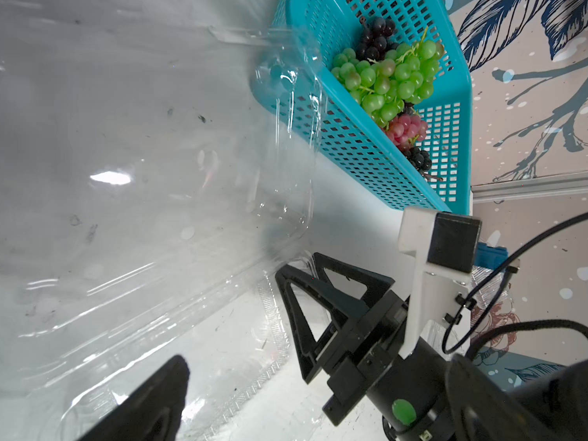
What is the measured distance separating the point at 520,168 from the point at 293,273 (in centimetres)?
78.5

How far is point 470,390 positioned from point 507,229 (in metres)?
0.85

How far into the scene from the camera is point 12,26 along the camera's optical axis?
15.4cm

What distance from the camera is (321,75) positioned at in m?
0.16

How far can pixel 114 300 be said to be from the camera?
6.99 inches

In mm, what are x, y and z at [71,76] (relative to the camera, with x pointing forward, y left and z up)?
(168, 133, 81)

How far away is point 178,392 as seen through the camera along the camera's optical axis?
0.307ft

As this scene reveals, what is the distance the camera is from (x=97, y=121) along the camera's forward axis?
0.18 m

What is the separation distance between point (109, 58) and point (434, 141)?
42.3cm

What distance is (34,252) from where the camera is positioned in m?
0.16

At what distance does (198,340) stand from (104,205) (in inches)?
4.37

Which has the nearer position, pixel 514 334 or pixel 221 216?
pixel 221 216

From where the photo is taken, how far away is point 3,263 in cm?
14.8

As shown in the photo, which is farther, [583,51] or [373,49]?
[583,51]

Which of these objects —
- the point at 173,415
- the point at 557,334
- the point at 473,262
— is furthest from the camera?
the point at 557,334

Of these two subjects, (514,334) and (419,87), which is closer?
(419,87)

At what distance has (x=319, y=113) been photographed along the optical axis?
220 mm

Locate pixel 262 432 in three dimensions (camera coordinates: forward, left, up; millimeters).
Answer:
(242, 27, -179)

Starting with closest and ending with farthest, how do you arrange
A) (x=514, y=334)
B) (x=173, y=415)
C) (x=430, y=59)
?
(x=173, y=415)
(x=430, y=59)
(x=514, y=334)

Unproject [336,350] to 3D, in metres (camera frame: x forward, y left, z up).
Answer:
(0.169, -0.028, -0.079)

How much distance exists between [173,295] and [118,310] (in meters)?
0.03

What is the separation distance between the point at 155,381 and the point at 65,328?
11.9 cm

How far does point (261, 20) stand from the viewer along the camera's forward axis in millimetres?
264
